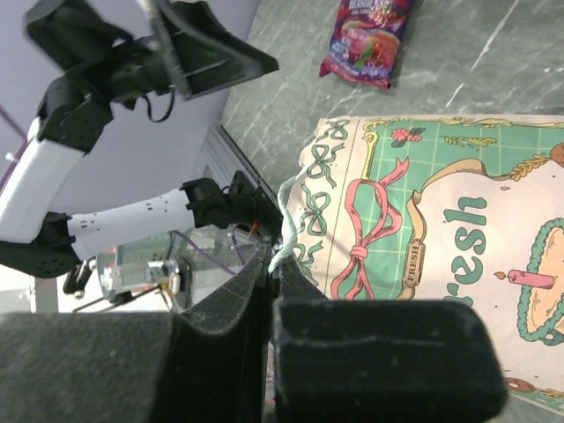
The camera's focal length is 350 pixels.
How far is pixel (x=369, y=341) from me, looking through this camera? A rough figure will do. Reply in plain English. Measured from the camera, pixel (x=369, y=341) is 4 cm away.
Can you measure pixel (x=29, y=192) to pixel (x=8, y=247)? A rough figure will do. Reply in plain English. Measured point to point, pixel (x=29, y=192) and pixel (x=8, y=247) are 9 cm apart.
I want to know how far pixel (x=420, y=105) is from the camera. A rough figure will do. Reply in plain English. The scene depth at pixel (x=420, y=105) is 44 cm.
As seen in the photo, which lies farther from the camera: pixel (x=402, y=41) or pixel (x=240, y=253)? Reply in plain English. In terms of distance to the camera, between pixel (x=402, y=41) and pixel (x=240, y=253) the larger belongs to pixel (x=240, y=253).
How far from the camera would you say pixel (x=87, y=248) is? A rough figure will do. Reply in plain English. Relative to the camera, pixel (x=87, y=248) sits at a depth of 55 cm.
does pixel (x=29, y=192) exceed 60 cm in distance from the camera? no
